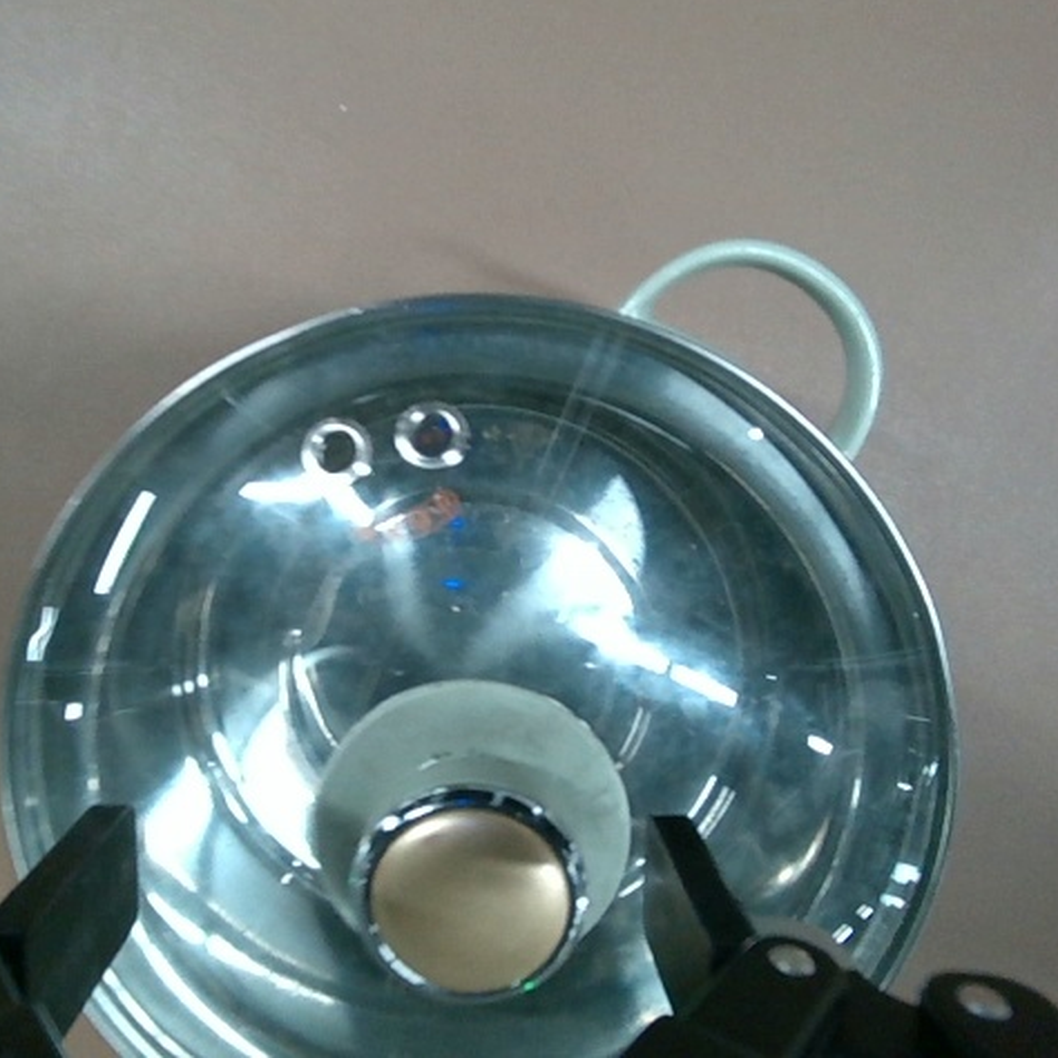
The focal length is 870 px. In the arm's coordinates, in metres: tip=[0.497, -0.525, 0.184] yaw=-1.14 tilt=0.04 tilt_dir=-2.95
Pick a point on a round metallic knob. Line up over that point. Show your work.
Round metallic knob: pixel (472, 885)
Going straight down, the gripper lands at: (392, 858)
Offset right in the image ≈ 0.015 m
Offset up in the image ≈ -0.001 m
Image right, in the arm's axes = (cos(yaw), sin(yaw)) = (cos(-1.14), sin(-1.14)) = (0.418, -0.909)
Image up, in the arm's axes = (-sin(yaw), cos(yaw)) = (0.909, 0.418)
Move = offset right × image right + offset up × image up = 0.015 × (0.418, -0.909) + (-0.001) × (0.909, 0.418) = (0.005, -0.014) m
New position = tip + move = (0.497, -0.525) + (0.005, -0.014) = (0.502, -0.539) m
Length of the move = √(0.005² + (-0.014)²) = 0.015 m
Lined up already (within 0.02 m)? 0.015 < 0.02, so yes
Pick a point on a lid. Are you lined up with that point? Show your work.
Lid: pixel (760, 612)
Going straight down, the gripper lands at: (392, 858)
Offset right in the image ≈ 0.091 m
Offset up in the image ≈ 0.032 m
Image right, in the arm's axes = (cos(yaw), sin(yaw)) = (cos(-1.14), sin(-1.14)) = (0.418, -0.909)
Image up, in the arm's axes = (-sin(yaw), cos(yaw)) = (0.909, 0.418)
Move = offset right × image right + offset up × image up = 0.091 × (0.418, -0.909) + 0.032 × (0.909, 0.418) = (0.067, -0.069) m
New position = tip + move = (0.497, -0.525) + (0.067, -0.069) = (0.564, -0.594) m
Length of the move = √(0.067² + (-0.069)²) = 0.096 m
Lined up (within 0.02 m)? 0.096 ≥ 0.02, so no
